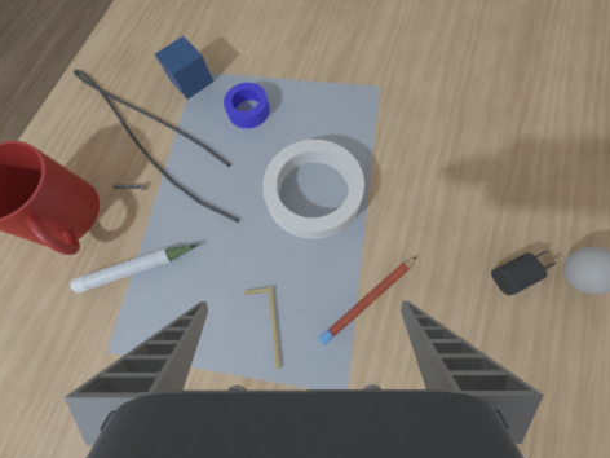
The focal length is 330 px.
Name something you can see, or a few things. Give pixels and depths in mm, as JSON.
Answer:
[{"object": "pencil", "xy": [365, 302], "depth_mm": 310}, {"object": "marker", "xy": [128, 268], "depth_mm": 330}, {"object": "plug", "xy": [520, 273], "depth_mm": 293}, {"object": "bolt", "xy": [131, 186], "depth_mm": 372}, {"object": "hex key", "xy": [273, 320], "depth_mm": 314}, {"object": "ball", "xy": [595, 271], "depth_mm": 277}]

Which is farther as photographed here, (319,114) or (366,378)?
(319,114)

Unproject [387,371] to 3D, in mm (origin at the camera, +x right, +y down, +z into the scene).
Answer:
(75, 132, 297)

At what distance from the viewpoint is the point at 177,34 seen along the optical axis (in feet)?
1.480

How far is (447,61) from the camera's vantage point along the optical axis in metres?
0.407

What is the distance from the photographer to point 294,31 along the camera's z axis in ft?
1.441

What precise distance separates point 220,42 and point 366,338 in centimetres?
41.2

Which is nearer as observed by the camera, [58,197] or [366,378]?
[366,378]

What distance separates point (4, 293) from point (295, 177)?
0.332 meters

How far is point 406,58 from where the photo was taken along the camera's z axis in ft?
1.353

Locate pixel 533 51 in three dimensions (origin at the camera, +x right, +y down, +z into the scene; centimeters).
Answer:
(27.8, -21.6, 40.4)

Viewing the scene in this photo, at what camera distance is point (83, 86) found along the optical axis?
43.2 centimetres

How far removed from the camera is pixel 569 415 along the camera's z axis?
0.276 m

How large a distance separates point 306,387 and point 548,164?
0.342m

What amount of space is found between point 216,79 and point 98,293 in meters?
0.287

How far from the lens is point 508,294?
11.97 inches

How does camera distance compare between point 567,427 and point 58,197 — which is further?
point 58,197

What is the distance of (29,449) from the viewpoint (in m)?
0.295
